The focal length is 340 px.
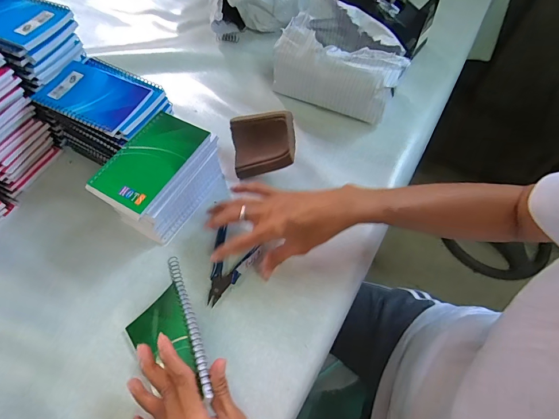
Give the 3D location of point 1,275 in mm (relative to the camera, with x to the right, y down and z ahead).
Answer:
(-340, 80, 395)

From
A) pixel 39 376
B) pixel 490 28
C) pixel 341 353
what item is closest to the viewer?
pixel 39 376

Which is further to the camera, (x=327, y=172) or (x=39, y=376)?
(x=327, y=172)

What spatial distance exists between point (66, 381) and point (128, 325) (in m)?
0.08

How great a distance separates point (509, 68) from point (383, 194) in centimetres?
128.9

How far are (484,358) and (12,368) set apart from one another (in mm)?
468

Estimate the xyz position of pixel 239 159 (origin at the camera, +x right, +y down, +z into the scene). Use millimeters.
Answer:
(-58, -72, 477)

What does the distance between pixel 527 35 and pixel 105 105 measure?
1.46 meters

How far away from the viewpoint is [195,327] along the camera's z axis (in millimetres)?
328

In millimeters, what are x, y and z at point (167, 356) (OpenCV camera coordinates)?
(-98, 128, 294)

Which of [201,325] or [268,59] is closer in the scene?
[201,325]

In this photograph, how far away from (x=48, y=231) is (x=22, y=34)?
0.803ft

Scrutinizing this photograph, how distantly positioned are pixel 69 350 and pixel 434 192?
44.4 centimetres

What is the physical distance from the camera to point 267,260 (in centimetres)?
39.1

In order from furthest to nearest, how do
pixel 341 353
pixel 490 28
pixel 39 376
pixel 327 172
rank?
pixel 490 28
pixel 341 353
pixel 327 172
pixel 39 376

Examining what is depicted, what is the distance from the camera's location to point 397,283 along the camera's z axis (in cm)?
125.1

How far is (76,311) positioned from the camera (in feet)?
1.25

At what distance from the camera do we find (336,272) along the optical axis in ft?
1.38

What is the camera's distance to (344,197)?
375 mm

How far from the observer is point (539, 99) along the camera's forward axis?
1.10 m

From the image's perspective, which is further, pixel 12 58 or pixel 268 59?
pixel 268 59

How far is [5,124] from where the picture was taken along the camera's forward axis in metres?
0.40

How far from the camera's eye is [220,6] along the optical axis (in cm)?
59.5
